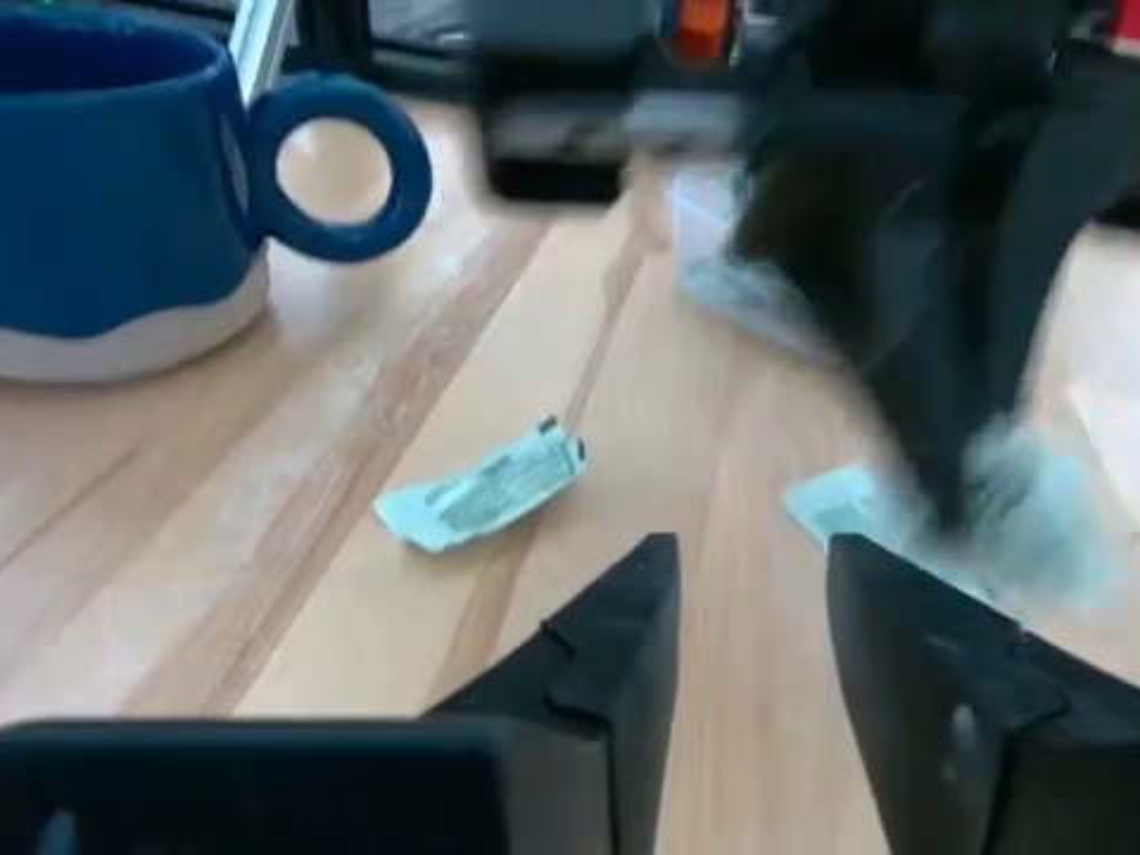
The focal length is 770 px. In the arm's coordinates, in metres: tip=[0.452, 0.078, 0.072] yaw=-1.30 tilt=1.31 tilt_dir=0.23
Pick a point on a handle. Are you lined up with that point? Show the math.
Handle: at (407, 184)
Where the gripper would land if lowered vertically: (676, 838)
Offset right in the image ≈ -0.105 m
Offset up in the image ≈ 0.198 m
Image right, in the arm's axes = (cos(yaw), sin(yaw)) = (cos(-1.30), sin(-1.30)) = (0.267, -0.964)
Image up, in the arm's axes = (-sin(yaw), cos(yaw)) = (0.964, 0.267)
Move = offset right × image right + offset up × image up = -0.105 × (0.267, -0.964) + 0.198 × (0.964, 0.267) = (0.163, 0.154) m
Target = tip + move = (0.452, 0.078) + (0.163, 0.154) = (0.615, 0.232) m
Distance to move = √(0.163² + 0.154²) = 0.224 m
Lined up (within 0.02 m)? 0.224 ≥ 0.02, so no
